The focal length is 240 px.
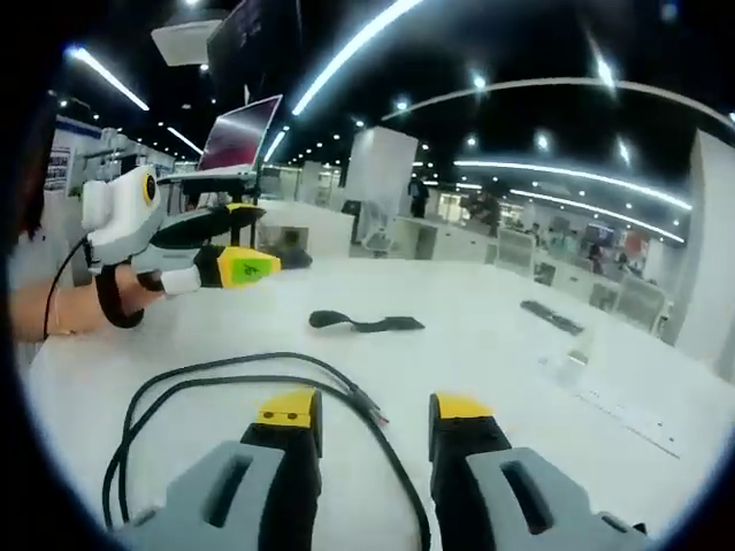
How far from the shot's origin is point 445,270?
0.625 metres

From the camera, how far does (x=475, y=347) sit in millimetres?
261

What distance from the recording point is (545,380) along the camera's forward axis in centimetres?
19.5

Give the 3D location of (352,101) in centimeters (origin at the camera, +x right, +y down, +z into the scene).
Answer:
(-31.6, -307.5, 350.7)

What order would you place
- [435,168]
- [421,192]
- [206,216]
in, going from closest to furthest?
[206,216], [421,192], [435,168]

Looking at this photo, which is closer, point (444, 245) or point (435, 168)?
point (444, 245)

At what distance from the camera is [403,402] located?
169 mm

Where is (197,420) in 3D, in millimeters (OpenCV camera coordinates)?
(-115, 95, 110)

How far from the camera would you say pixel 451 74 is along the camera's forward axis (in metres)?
2.205

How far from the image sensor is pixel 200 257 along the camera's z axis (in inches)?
5.87

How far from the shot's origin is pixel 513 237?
1917mm

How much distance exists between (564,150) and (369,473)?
4.791 metres

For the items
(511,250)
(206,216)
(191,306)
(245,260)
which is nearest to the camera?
(245,260)

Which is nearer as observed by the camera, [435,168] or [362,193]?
[362,193]

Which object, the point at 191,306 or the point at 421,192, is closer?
the point at 191,306

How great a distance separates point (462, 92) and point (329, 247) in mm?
2771

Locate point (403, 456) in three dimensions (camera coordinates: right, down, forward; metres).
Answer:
(0.020, 0.112, 0.119)

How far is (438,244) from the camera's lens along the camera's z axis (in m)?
2.902

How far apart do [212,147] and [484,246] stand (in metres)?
2.426

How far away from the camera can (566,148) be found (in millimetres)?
2633

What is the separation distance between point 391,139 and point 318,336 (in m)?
4.684

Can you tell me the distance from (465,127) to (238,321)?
4.728 meters

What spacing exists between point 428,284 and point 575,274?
1.939 meters
